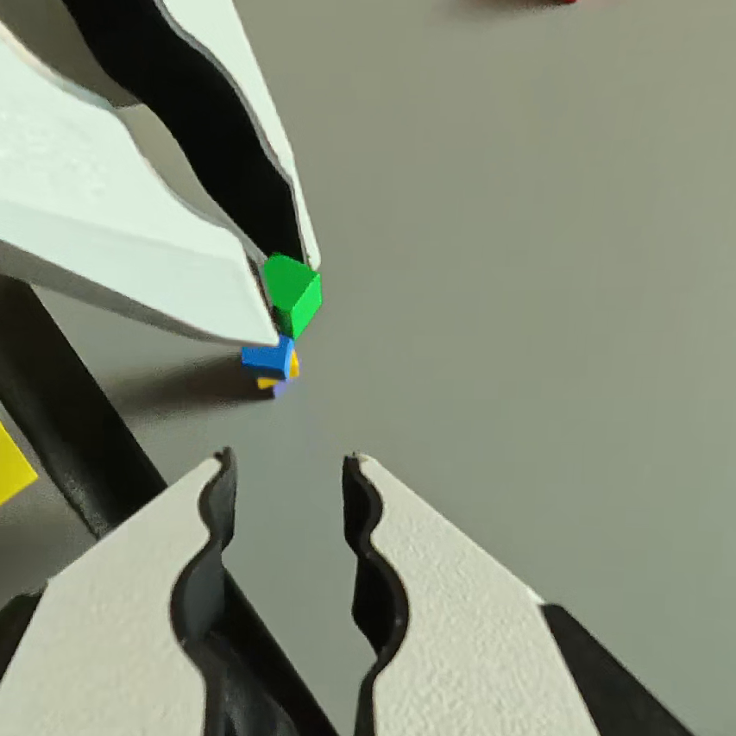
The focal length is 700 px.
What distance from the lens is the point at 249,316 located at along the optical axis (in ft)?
0.408

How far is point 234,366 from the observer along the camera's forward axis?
0.607ft

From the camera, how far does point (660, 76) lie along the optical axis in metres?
0.211

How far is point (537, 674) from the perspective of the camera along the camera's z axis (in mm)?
79

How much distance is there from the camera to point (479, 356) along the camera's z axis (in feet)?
0.618

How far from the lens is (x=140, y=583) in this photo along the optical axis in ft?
0.291

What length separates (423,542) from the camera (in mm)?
103
